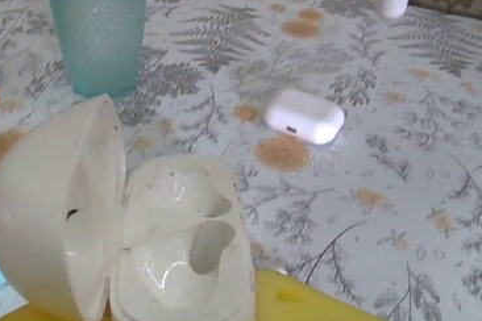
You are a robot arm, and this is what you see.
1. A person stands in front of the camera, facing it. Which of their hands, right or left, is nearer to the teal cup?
Right.
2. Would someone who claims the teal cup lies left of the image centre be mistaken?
No.
